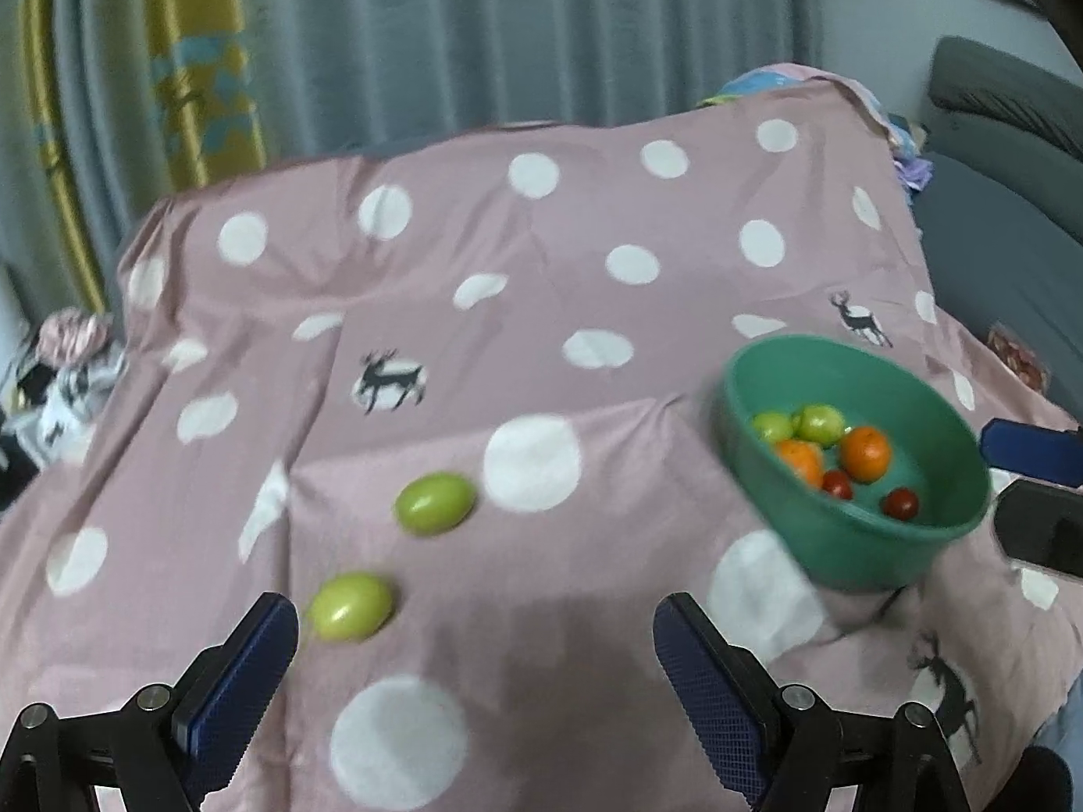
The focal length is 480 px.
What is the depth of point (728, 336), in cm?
44.4
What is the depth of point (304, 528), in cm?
28.7
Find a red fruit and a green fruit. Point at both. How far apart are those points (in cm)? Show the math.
Red fruit: pixel (835, 484), depth ~ 25.4 cm
Green fruit: pixel (436, 502), depth ~ 28.3 cm
Gap in the image plane ~ 26.2 cm
Depth gap = 28.3 - 25.4 = 2.9 cm
Distance = sqrt(gap in the image plane**2 + depth gap**2) = sqrt(26.2**2 + 2.9**2) = 26.4 cm
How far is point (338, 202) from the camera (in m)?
0.522
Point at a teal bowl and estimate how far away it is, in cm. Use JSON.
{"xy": [853, 548], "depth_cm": 18.8}
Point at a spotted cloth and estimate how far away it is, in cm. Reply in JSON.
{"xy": [522, 311], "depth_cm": 50.1}
